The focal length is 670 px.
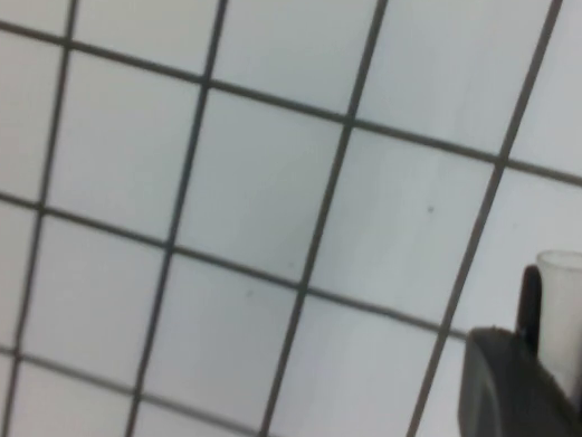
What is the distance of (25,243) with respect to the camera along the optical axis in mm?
196

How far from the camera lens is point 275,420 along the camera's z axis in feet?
0.629

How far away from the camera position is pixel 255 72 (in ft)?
0.573

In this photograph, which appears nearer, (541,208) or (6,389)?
(541,208)

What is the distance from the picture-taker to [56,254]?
0.638 feet

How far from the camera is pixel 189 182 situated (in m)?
0.184

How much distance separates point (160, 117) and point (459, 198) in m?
0.082

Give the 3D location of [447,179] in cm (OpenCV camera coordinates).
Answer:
(3.9, -1.0, 17.1)

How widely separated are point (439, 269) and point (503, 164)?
31mm

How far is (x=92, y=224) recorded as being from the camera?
19.1 centimetres

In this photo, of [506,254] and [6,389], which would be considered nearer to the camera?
[506,254]

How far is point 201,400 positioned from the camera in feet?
0.639

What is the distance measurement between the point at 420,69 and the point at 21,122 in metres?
0.110

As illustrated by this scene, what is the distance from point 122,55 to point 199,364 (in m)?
0.089

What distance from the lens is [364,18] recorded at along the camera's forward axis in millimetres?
167

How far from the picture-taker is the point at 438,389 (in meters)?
0.181

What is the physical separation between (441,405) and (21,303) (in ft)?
0.404

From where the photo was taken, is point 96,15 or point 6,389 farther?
point 6,389

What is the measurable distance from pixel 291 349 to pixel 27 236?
8.3 centimetres

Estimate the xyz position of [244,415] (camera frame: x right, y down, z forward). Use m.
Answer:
(-0.013, 0.056, 0.193)

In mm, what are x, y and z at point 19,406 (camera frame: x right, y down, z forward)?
(-82, 57, 206)
